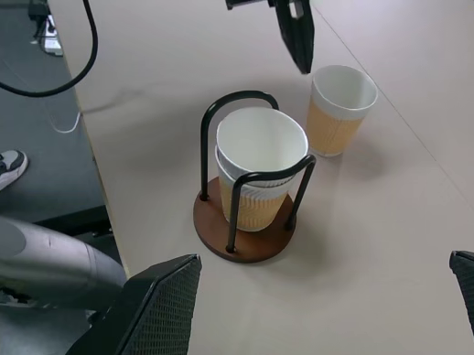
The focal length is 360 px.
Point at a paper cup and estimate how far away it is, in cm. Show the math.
Location: (343, 96)
Opposite edges: (336, 154), (347, 66)
Apparent span = sqrt((347 - 336)**2 + (154 - 66)**2) = 89 px
Real span ~ 9.9 cm
Distance from the camera = focal length * real span / apparent span = 360 * 9.9 / 89 = 40.0 cm
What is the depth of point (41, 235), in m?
0.47
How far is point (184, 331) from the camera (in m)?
0.09
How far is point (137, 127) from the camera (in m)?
0.41
